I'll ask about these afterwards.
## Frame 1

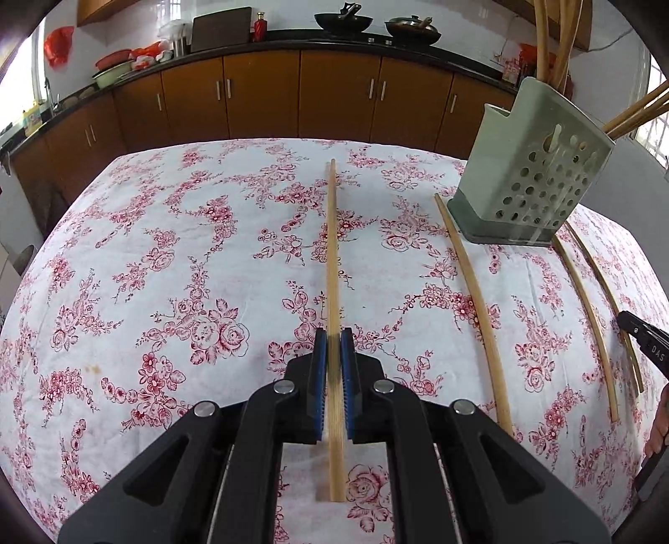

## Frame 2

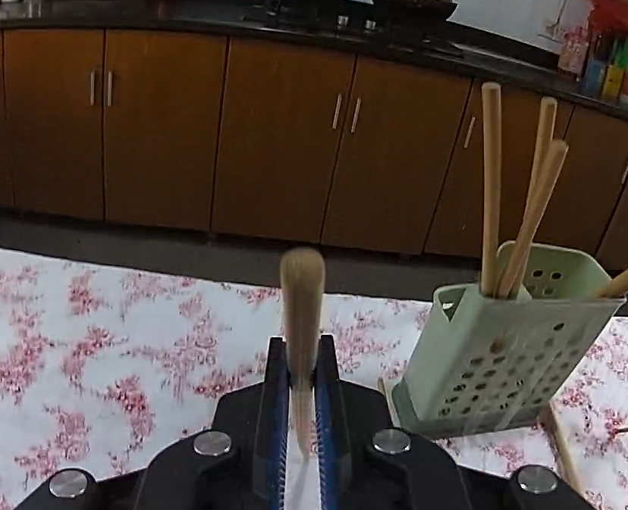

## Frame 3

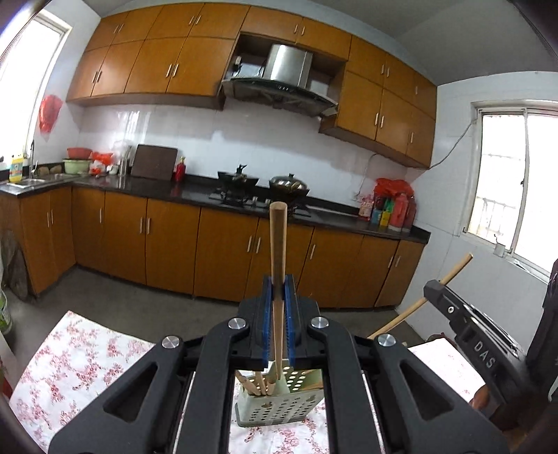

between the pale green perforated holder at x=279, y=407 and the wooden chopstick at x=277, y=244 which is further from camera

That's the pale green perforated holder.

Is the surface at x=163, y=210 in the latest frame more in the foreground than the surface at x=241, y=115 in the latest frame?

Yes

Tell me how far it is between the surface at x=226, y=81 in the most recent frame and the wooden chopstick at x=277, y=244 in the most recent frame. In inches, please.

That's roughly 61.2 inches.

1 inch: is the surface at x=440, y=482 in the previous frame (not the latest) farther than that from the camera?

Yes

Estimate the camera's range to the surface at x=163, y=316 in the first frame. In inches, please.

Its depth is about 5.0 inches.

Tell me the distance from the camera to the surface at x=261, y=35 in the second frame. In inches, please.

Maybe 48.3 inches.

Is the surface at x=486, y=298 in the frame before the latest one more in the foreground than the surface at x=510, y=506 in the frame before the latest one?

No

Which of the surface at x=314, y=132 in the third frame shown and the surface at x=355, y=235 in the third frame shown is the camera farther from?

I think the surface at x=314, y=132 in the third frame shown.

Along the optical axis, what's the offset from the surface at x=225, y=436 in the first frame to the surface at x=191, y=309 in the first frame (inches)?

It's 2.8 inches farther away.

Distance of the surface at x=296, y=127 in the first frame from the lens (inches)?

I'd estimate 46.2 inches.

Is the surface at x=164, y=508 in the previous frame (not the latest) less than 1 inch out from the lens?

No

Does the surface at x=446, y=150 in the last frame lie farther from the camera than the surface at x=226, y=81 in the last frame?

Yes

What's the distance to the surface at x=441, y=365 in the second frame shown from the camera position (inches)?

Roughly 11.7 inches from the viewpoint.

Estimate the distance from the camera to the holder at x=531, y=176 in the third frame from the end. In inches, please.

Estimated at 5.5 inches.

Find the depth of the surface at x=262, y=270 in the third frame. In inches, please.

I'd estimate 58.0 inches.

